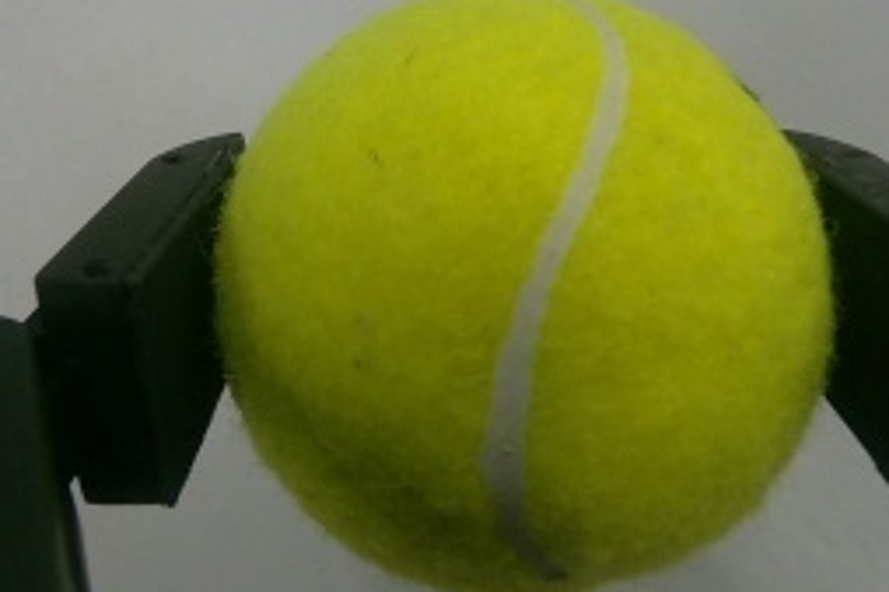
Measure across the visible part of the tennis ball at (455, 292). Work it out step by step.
Real span ~ 6.3 cm
Edge pixels: (218, 292), (827, 292)
Span in pixels = 827 - 218 = 609 px
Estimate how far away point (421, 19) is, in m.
0.08
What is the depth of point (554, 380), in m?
0.07
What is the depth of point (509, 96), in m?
0.07
